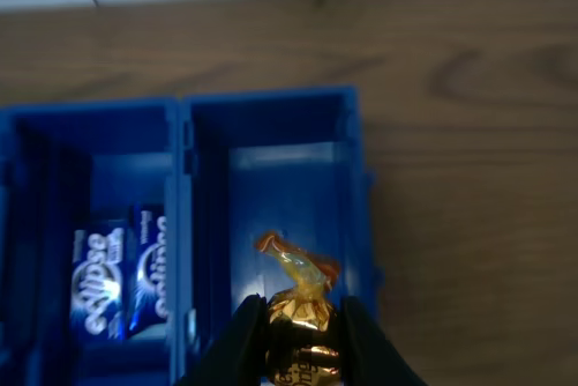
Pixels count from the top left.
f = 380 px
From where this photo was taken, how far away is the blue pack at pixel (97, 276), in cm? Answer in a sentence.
That's 23.7 cm.
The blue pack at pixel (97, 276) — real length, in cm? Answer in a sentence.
It measures roughly 7.3 cm.
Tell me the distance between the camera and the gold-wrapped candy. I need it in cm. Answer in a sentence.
It's 8.0 cm away.
